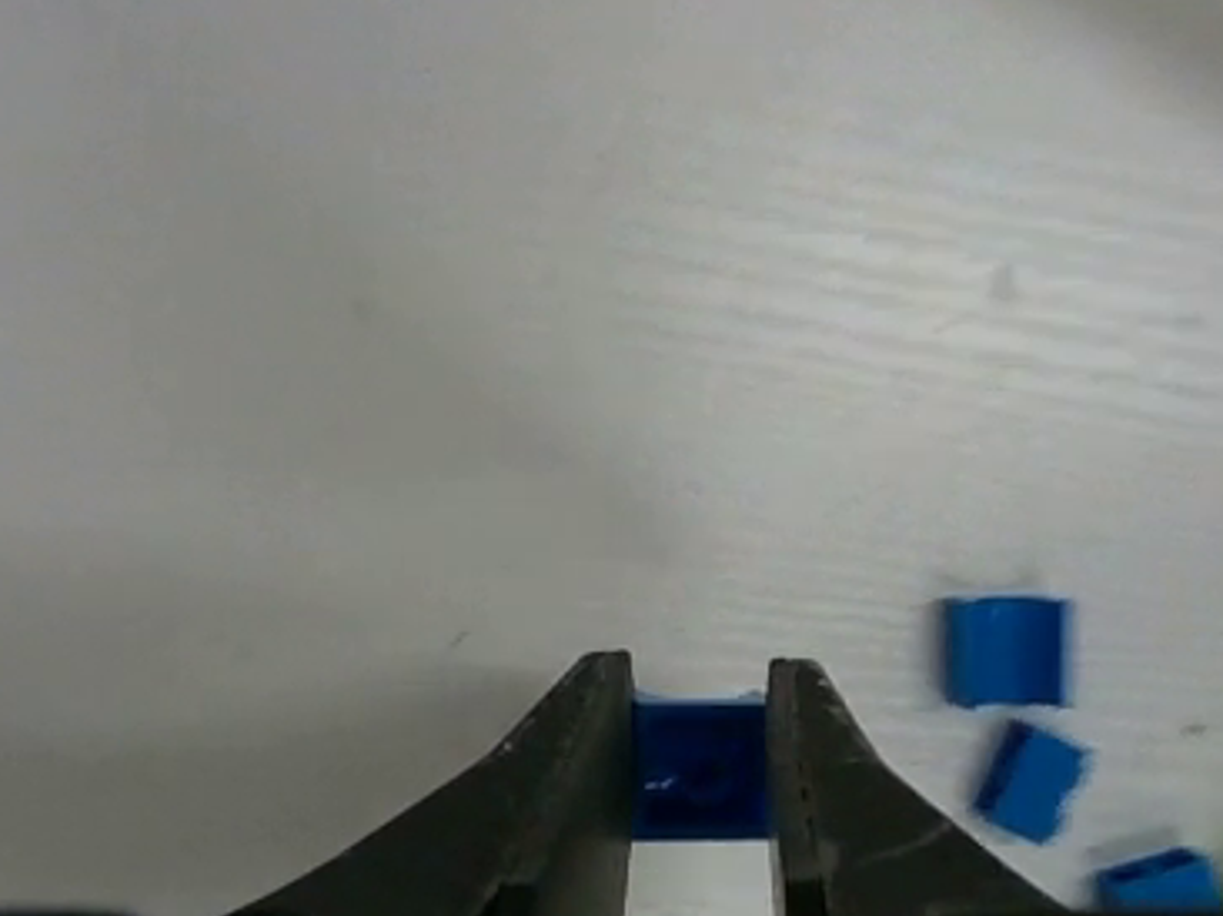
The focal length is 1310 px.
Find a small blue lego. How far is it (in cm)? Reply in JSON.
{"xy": [1171, 877], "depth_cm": 19.3}
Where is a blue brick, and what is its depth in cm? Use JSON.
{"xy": [703, 790], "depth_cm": 14.7}
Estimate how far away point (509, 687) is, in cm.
17.8
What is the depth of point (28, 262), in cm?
16.3
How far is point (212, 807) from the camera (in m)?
0.171
